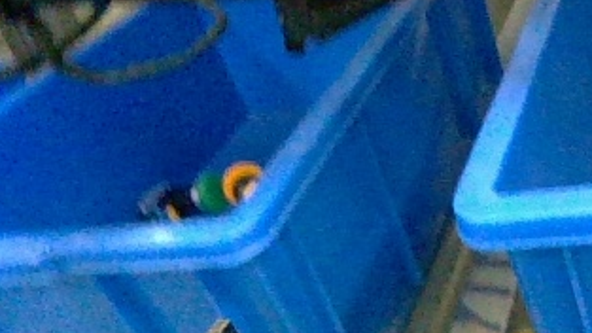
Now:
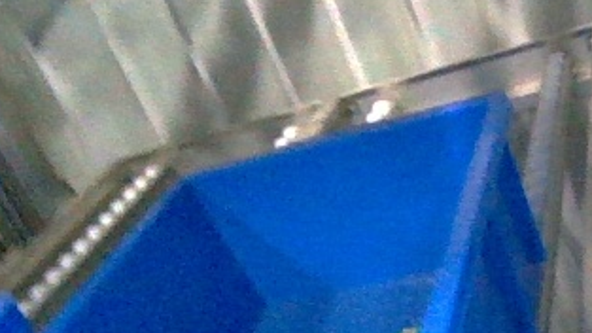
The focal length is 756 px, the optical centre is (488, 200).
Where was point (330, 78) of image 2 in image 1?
out of view
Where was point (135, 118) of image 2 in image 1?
out of view
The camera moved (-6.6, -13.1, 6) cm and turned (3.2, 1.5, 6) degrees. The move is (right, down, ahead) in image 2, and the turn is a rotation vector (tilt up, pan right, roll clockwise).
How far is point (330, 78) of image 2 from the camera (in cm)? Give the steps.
In image 1: out of view, so can't triangulate
Depth ≈ 131.8 cm
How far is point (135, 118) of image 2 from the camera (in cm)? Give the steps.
In image 1: out of view, so can't triangulate
Depth ≈ 139.1 cm
